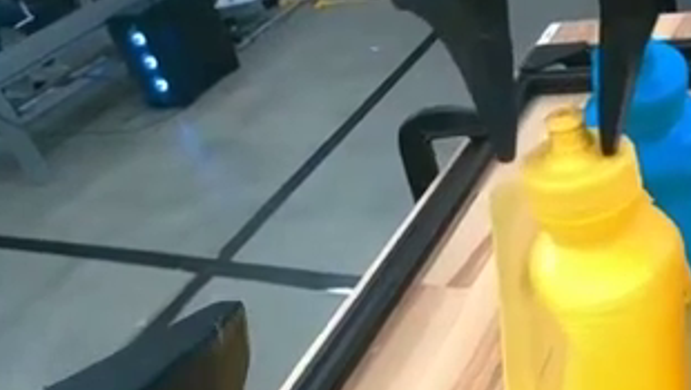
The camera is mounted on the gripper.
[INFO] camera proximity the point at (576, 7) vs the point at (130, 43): The point at (576, 7)
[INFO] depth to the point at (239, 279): 2.27 metres
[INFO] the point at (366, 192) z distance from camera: 2.46 metres
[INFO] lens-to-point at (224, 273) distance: 2.33 metres
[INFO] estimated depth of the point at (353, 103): 3.12 metres
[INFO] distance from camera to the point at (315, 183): 2.64 metres
